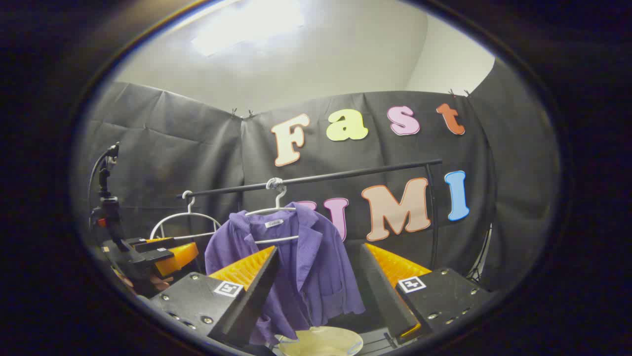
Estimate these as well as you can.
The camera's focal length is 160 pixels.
[INFO] the surface at (x=346, y=112) observed depth (mm): 875
[INFO] closer to viewer the surface at (x=232, y=215) vs the surface at (x=358, y=117): surface at (x=232, y=215)
[INFO] spatial distance the surface at (x=358, y=117) to the surface at (x=418, y=124) (mm): 387
[INFO] the surface at (x=418, y=124) z distance from camera (mm): 764
[INFO] the surface at (x=191, y=137) z distance from camera (mm): 615
